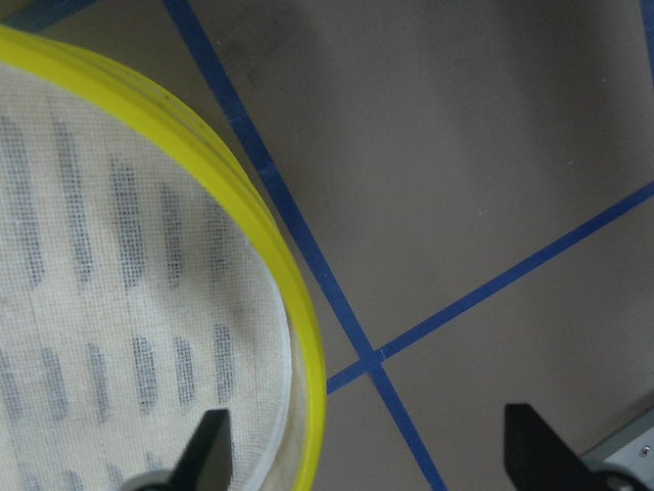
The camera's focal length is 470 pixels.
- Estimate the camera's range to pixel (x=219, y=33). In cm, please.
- 21.3 centimeters
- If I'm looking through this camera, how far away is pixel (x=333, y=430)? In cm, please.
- 30.1 centimeters
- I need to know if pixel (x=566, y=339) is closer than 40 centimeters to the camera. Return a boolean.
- true
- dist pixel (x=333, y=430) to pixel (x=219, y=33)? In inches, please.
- 9.4 inches
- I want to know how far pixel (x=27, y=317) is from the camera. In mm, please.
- 148 millimeters
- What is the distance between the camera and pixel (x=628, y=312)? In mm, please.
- 342 millimeters
